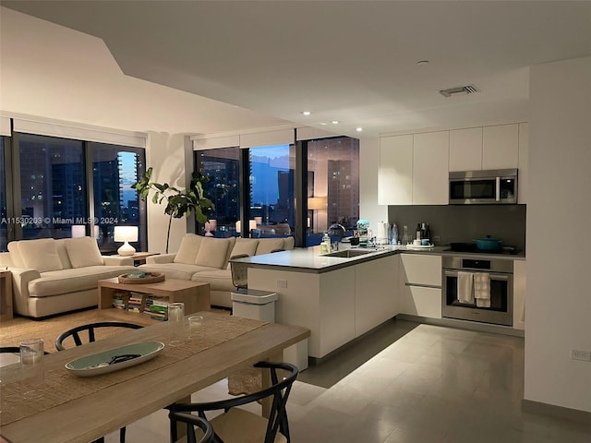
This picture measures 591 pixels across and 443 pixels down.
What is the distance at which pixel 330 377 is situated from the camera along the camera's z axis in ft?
11.7

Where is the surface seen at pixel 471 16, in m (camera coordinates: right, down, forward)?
(0.90, -1.05, 2.17)

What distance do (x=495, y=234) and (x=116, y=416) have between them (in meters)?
4.97

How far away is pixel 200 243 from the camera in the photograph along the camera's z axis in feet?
23.0

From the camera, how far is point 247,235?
25.3 ft

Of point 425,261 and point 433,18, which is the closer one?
point 433,18

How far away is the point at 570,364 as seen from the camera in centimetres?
289

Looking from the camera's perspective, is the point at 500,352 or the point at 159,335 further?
the point at 500,352

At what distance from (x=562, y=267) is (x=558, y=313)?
322 millimetres

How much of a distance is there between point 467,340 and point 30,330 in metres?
4.93

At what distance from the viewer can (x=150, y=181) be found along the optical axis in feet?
26.4

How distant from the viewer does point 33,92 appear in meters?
4.95

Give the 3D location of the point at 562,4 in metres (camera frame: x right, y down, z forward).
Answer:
(1.28, -1.04, 2.03)

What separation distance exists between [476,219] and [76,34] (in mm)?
4712

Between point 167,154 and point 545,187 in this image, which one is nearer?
point 545,187

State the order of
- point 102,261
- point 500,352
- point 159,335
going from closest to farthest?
point 159,335 < point 500,352 < point 102,261

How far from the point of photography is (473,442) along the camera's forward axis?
258cm

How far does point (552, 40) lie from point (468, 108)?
1718 millimetres

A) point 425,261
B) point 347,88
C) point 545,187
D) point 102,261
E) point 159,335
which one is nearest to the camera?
point 159,335

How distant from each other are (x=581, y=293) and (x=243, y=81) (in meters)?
2.82

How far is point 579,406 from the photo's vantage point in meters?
2.87

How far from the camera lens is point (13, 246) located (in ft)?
19.5

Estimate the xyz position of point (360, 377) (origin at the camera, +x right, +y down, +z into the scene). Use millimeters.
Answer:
(548, 1309, 3574)
